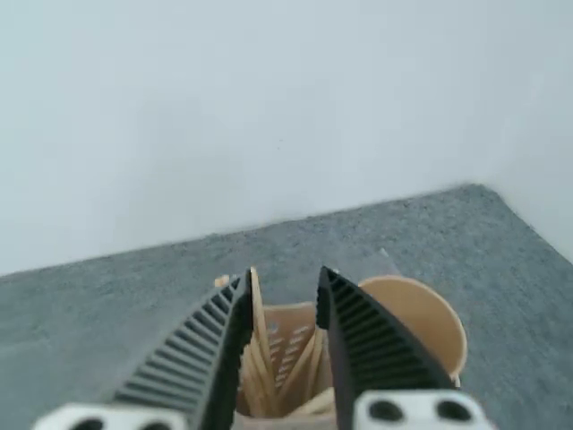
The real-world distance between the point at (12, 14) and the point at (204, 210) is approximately 26.6 cm.
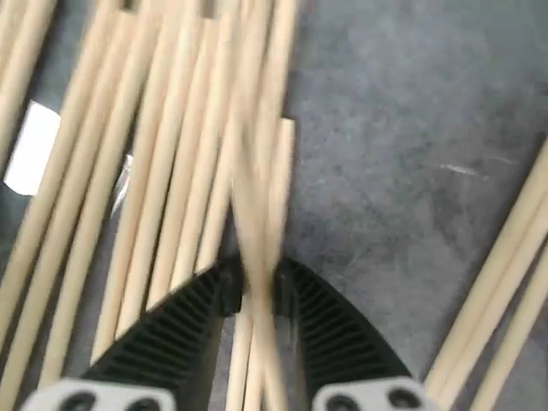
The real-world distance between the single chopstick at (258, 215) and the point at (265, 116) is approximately 2.8 cm.
